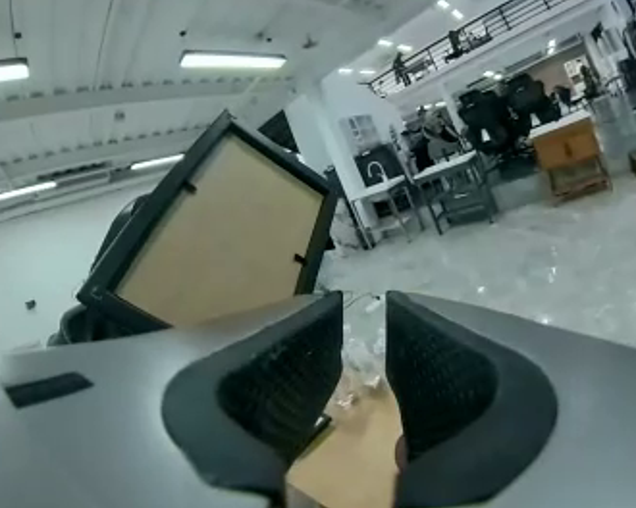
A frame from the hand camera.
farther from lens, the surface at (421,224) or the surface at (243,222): The surface at (421,224).
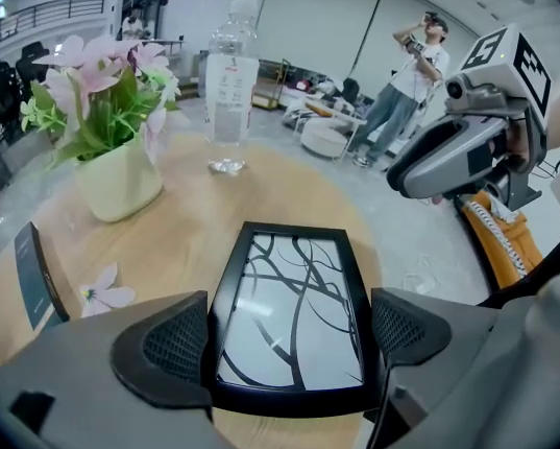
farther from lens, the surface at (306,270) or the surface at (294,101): The surface at (294,101).
